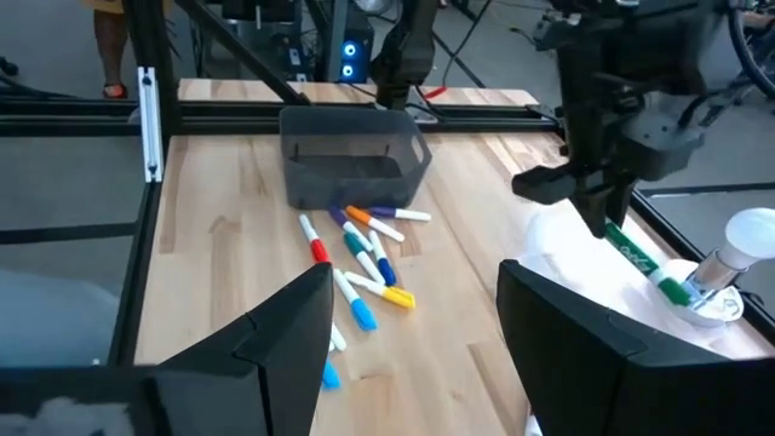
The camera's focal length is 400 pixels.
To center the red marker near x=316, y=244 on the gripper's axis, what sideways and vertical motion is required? 9.4 centimetres left, 14.5 centimetres down
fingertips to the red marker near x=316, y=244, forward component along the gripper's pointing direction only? Around 33.7 centimetres
